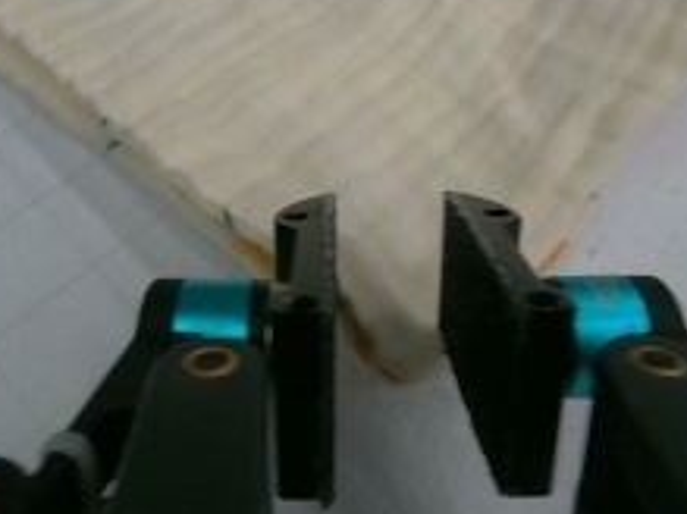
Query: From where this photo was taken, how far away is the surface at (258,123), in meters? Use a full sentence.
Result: The surface at (258,123) sits 0.143 m from the camera.
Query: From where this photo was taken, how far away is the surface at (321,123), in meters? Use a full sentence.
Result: The surface at (321,123) sits 0.145 m from the camera.
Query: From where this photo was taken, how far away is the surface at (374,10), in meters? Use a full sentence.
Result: The surface at (374,10) sits 0.163 m from the camera.
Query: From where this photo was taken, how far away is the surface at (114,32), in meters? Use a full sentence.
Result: The surface at (114,32) sits 0.155 m from the camera.
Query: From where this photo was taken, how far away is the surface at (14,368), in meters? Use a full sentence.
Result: The surface at (14,368) sits 0.116 m from the camera.
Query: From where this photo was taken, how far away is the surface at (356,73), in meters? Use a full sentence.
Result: The surface at (356,73) sits 0.152 m from the camera.
